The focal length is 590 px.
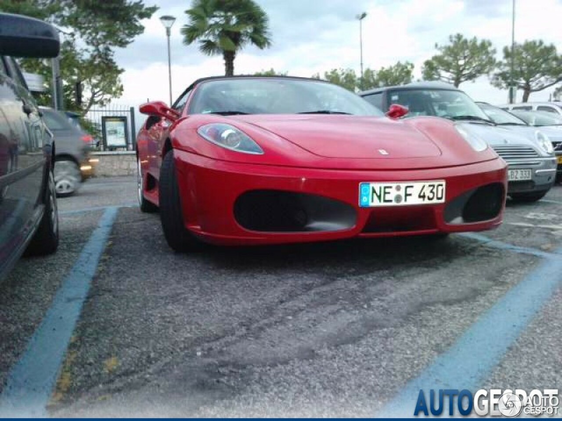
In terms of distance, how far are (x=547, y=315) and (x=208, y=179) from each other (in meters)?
1.51

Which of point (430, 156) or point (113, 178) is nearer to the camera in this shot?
point (430, 156)

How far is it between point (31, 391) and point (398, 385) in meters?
0.96

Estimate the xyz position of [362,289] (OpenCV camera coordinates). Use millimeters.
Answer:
(344, 331, 2475)

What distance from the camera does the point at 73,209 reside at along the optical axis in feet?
19.2

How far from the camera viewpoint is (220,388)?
154cm

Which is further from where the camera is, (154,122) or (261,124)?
(154,122)

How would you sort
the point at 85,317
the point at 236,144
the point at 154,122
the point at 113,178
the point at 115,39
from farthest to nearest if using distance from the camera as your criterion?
1. the point at 115,39
2. the point at 113,178
3. the point at 154,122
4. the point at 236,144
5. the point at 85,317

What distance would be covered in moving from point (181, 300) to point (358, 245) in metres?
1.30

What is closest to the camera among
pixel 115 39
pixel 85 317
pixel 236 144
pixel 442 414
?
pixel 442 414

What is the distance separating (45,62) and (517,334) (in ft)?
82.1

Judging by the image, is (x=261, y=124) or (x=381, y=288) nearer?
(x=381, y=288)

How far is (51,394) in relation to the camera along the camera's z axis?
152 cm

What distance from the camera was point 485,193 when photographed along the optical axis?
3.06 metres

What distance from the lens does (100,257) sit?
10.6 feet

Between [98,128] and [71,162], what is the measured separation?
967 cm

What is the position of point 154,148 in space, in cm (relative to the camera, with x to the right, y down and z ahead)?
(-91, -45, 426)

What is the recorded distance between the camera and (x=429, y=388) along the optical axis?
5.06 ft

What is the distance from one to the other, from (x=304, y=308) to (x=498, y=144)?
156 inches

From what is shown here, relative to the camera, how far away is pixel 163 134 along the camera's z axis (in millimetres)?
3629

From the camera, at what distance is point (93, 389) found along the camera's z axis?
1.54 metres

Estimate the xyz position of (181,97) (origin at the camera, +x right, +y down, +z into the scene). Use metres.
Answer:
(-0.75, -0.85, 4.43)

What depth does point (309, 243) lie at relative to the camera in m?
3.46
